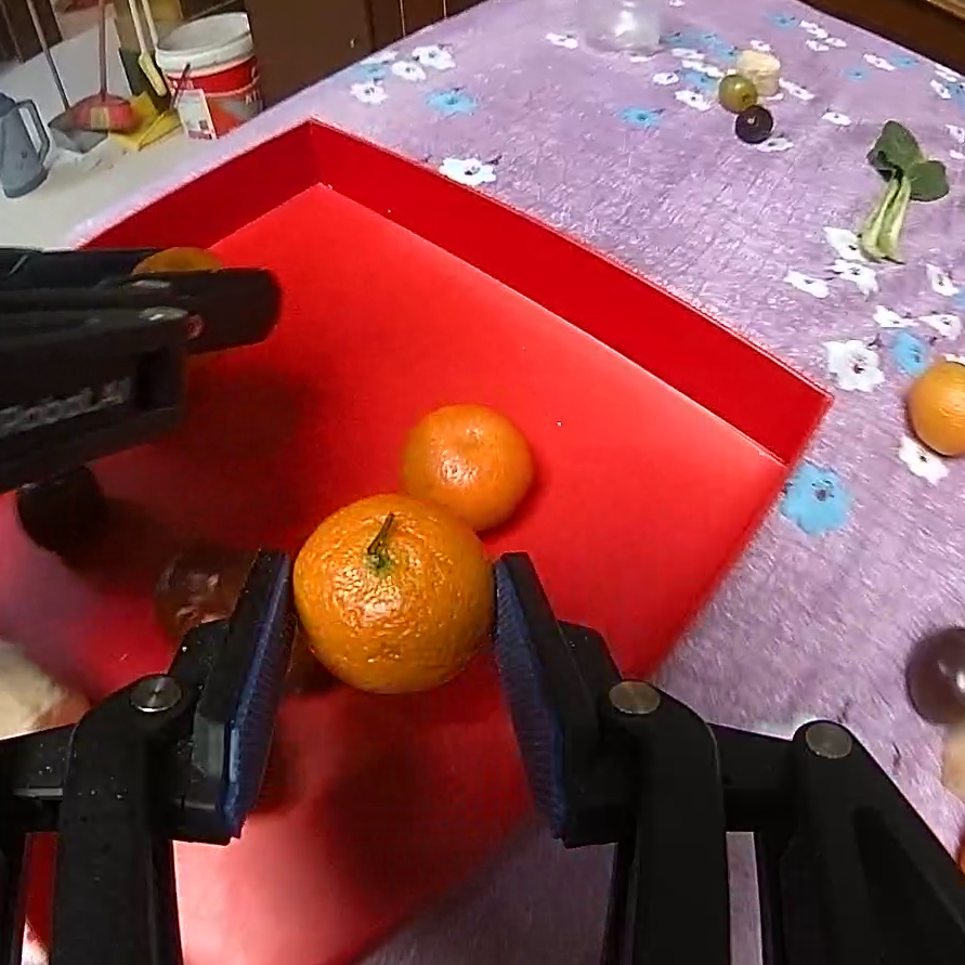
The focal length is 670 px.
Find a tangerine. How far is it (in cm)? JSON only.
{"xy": [393, 579], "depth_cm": 10.3}
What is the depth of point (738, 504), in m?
0.174
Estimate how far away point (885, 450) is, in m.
0.179
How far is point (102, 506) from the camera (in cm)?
18.9
